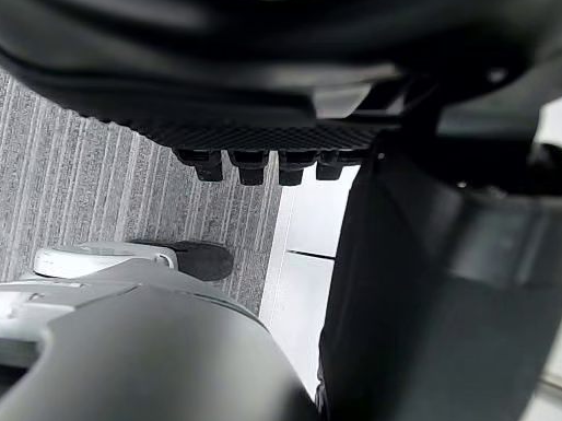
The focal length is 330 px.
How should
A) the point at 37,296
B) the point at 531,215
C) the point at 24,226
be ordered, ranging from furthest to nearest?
the point at 24,226 > the point at 37,296 > the point at 531,215

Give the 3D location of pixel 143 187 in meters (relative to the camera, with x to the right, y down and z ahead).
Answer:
(-0.243, -0.040, 0.570)

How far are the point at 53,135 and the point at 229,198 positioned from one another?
306 mm

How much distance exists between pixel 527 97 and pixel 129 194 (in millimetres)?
595

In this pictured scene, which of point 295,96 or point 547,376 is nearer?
point 295,96

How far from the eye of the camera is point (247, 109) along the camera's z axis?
61 mm

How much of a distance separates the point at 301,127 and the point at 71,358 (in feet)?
0.218

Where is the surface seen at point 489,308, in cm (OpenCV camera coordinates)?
(2.8, 1.3, 4.4)

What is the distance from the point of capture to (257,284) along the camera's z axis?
0.625 meters

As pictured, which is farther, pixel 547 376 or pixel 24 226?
pixel 24 226

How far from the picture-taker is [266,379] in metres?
0.073

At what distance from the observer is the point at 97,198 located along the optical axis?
549mm

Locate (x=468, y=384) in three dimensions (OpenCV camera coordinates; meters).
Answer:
(0.028, 0.026, 0.047)

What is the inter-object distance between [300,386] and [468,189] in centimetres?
6.3

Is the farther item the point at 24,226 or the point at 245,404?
the point at 24,226

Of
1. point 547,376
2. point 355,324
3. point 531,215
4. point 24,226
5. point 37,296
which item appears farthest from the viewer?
point 24,226

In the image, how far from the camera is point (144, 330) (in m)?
0.076

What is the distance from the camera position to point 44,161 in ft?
1.735

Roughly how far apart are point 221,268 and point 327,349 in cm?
54.7

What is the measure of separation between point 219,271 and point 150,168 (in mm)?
221

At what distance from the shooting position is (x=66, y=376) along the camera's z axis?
0.188 feet

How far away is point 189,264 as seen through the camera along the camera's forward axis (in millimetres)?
558

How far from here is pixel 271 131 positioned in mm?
77
